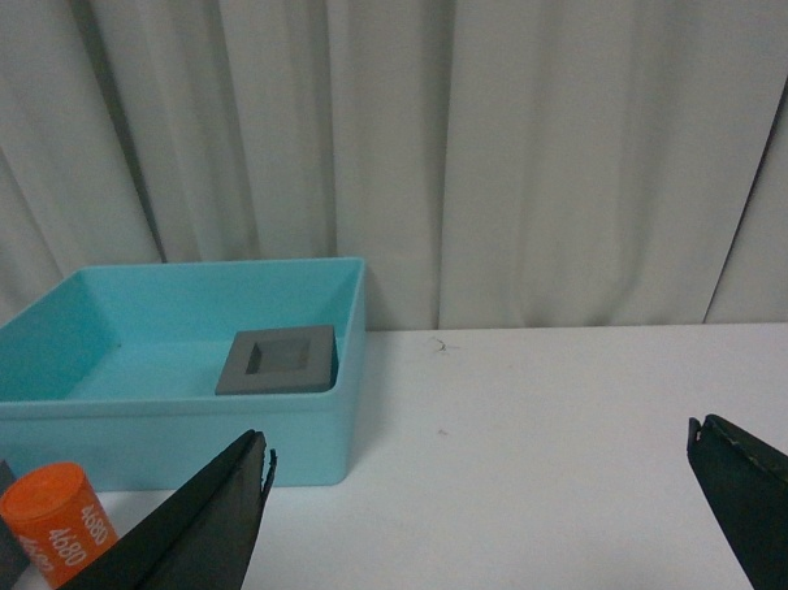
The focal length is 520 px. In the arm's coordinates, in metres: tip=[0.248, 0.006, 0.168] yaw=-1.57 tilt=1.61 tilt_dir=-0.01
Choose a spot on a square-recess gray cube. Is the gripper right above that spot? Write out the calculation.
Square-recess gray cube: at (288, 360)
Going straight down, the gripper lands: below the image
Error right in the image ≈ -0.126 m
Error up in the image ≈ 0.308 m
Image right, in the arm's axes = (cos(yaw), sin(yaw)) = (cos(-1.57), sin(-1.57)) = (0.001, -1.000)
Image up, in the arm's axes = (-sin(yaw), cos(yaw)) = (1.000, 0.001)
Move = error right * image right + error up * image up = -0.126 * (0.001, -1.000) + 0.308 * (1.000, 0.001) = (0.308, 0.126) m
Goal = tip + move = (0.248, 0.006) + (0.308, 0.126) = (0.556, 0.132) m
Length of the move = sqrt(0.308^2 + 0.126^2) = 0.333 m
Lined up (within 0.02 m)? 0.333 >= 0.02, so no
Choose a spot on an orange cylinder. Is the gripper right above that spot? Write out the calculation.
Orange cylinder: at (50, 507)
Going straight down, the gripper lands: below the image
Error right in the image ≈ -0.236 m
Error up in the image ≈ 0.144 m
Image right, in the arm's axes = (cos(yaw), sin(yaw)) = (cos(-1.57), sin(-1.57)) = (0.001, -1.000)
Image up, in the arm's axes = (-sin(yaw), cos(yaw)) = (1.000, 0.001)
Move = error right * image right + error up * image up = -0.236 * (0.001, -1.000) + 0.144 * (1.000, 0.001) = (0.144, 0.236) m
Goal = tip + move = (0.248, 0.006) + (0.144, 0.236) = (0.392, 0.242) m
Length of the move = sqrt(0.144^2 + 0.236^2) = 0.276 m
Lined up (within 0.02 m)? 0.276 >= 0.02, so no
